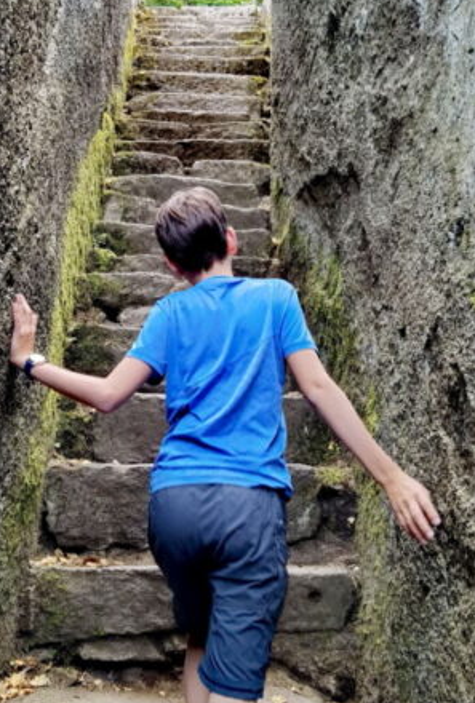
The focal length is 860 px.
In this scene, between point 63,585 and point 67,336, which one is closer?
point 63,585

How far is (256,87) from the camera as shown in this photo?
6.66m

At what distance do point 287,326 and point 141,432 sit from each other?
143 centimetres

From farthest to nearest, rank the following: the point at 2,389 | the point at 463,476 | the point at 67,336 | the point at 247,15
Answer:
the point at 247,15 → the point at 67,336 → the point at 2,389 → the point at 463,476

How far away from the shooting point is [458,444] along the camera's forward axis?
2.24 m

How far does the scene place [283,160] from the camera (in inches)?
195

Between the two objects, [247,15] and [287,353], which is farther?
[247,15]

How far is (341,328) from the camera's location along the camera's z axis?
3596 millimetres

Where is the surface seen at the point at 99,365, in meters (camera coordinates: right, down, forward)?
(-0.64, 0.06, 4.01)

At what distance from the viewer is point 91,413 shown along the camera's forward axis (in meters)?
3.73

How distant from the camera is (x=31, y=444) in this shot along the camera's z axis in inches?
124

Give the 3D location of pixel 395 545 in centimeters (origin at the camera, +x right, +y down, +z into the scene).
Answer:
(50, 61, 275)

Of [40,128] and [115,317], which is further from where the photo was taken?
[115,317]

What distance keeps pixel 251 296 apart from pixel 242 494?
0.56m

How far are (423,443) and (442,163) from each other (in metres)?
0.81

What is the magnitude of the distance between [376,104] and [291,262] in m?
1.45

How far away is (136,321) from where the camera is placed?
14.0 ft

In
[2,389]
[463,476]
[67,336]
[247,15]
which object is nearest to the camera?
[463,476]

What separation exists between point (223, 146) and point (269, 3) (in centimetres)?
211

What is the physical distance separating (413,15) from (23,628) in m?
2.48

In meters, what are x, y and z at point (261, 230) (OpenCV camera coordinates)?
(0.13, -0.68, 4.85)

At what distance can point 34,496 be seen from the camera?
3.22 meters

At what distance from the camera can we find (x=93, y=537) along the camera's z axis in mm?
3317
